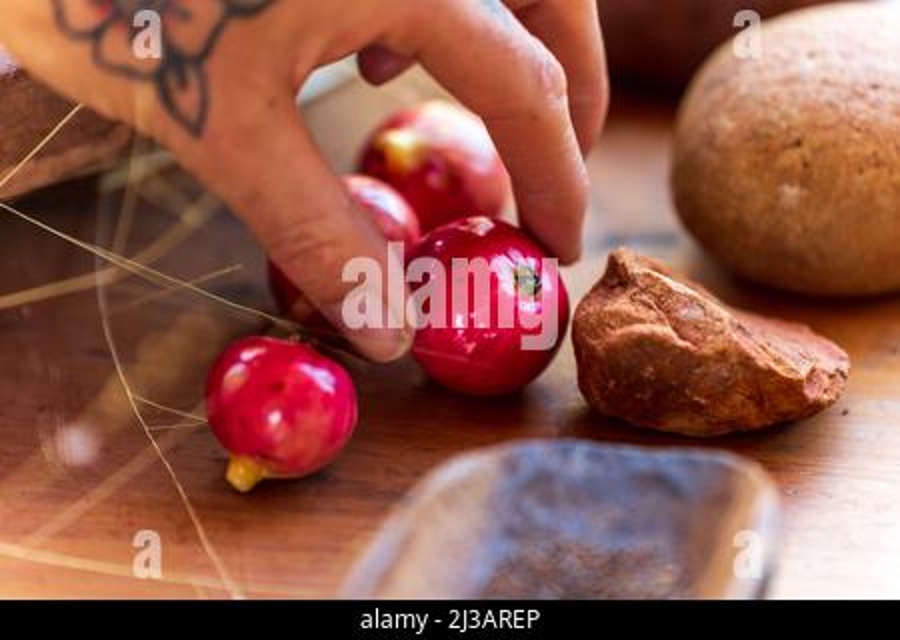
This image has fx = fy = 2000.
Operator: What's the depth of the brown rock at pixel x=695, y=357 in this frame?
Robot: It's about 42.6 cm away.
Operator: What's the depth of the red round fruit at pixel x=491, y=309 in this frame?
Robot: It's about 43.6 cm away.
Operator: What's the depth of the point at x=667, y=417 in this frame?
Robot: It's about 43.6 cm away.
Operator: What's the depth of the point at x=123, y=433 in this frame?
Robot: It's about 43.9 cm away.
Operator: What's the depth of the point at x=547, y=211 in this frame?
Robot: It's about 45.0 cm away.
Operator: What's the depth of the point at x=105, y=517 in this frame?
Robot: It's about 41.6 cm away.
